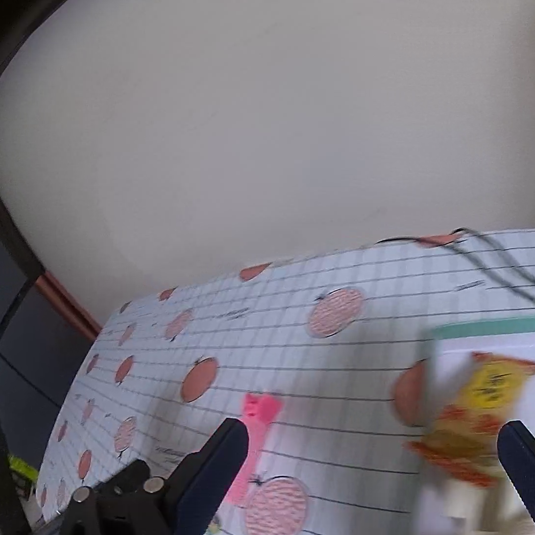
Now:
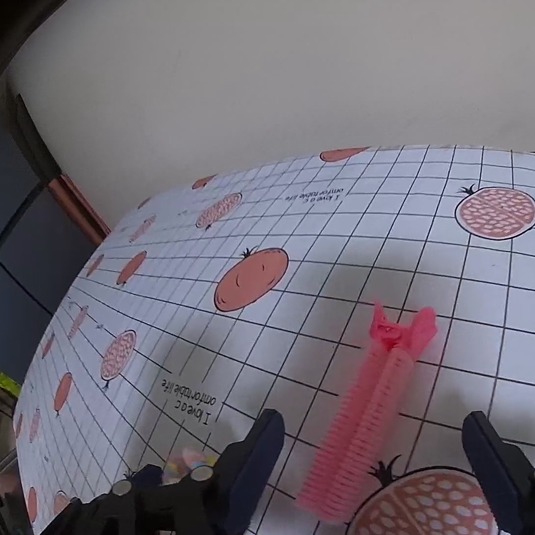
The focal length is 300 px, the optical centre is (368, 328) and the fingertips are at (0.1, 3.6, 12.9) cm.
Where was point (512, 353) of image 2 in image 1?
[320, 412]
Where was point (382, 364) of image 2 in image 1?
[247, 427]
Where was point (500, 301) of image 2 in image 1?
[319, 380]
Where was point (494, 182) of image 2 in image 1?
[339, 285]
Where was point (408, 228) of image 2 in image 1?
[279, 337]
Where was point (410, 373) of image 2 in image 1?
[263, 429]
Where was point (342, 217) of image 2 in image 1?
[247, 332]
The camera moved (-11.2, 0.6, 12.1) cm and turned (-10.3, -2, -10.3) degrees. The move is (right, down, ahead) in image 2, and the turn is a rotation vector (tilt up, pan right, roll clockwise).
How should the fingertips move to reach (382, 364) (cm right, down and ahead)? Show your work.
Same point in image 1: (247, 427)
Lens distortion: too large to triangulate
Depth by eye: about 13.0 cm
Right of the camera = (x - centre x) * depth / focal length = (382 - 368) * 13.0 / 300 = 0.6 cm
Down from the camera = (y - centre y) * depth / focal length = (364 - 328) * 13.0 / 300 = 1.6 cm
Offset = (right, down, depth) - fingertips = (0.6, 1.6, 13.0) - (0.1, 3.6, 12.9) = (0.5, -2.0, 0.1) cm
Between the fingers? no
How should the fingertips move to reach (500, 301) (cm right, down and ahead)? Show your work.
Same point in image 1: (319, 380)
Lens distortion: small
Corrected for the turn = (319, 380) rotated by (10.3, 2, 10.3) degrees = (327, 317)
Disparity in x = 327 - 500 = -173 px
Pixels from centre = 327 - 368 = -41 px
Depth = (focal length * move right - pixels from centre * move ahead) / disparity = (300 * (-11.2) - (-41) * 12.1) / (-173) = (-3360 - (-496.1)) / (-173) = -2863.9 / (-173) = 16.6 cm
Right of the camera: about 7.8 cm
Down from the camera: about -1.6 cm
Offset = (right, down, depth) - fingertips = (7.8, -1.6, 16.6) - (0.1, 3.6, 12.9) = (7.7, -5.2, 3.7) cm
Between the fingers? no
